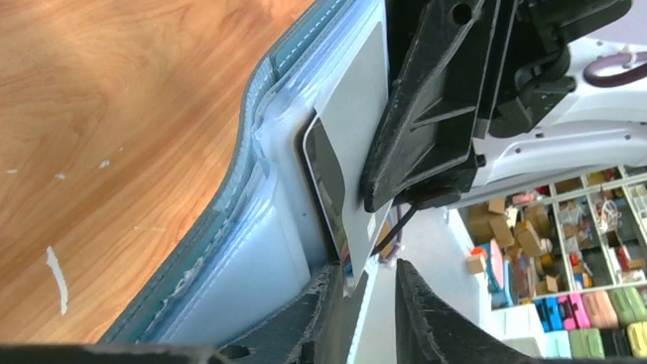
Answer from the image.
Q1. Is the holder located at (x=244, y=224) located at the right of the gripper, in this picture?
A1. No

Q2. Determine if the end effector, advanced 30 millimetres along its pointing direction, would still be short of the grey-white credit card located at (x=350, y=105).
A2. No

